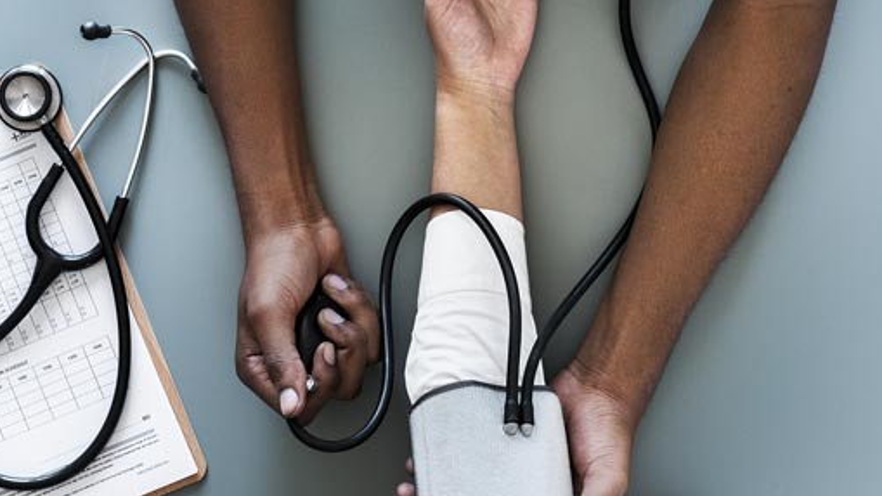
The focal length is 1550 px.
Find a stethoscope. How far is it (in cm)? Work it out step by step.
Pixel: (38, 115)
Edge pixels: (21, 489), (97, 25)
Apparent size = √((97 - 21)² + (489 - 25)²) = 470 px
Real size ≈ 33.2 cm
Distance = focal length · real size / apparent size = 1550 · 33.2 / 470 = 109.5 cm
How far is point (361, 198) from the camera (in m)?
1.109
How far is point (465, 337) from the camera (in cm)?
100.3
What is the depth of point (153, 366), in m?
1.097
